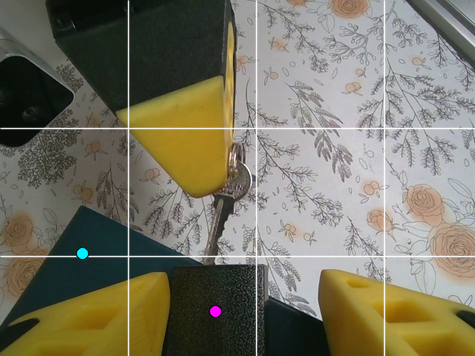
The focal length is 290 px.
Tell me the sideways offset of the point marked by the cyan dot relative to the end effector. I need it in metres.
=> Should be 0.063 metres to the left.
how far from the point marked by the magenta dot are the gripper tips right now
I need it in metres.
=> It's 0.013 metres.
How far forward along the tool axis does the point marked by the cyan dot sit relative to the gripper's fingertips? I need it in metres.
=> Close to 0.018 metres.
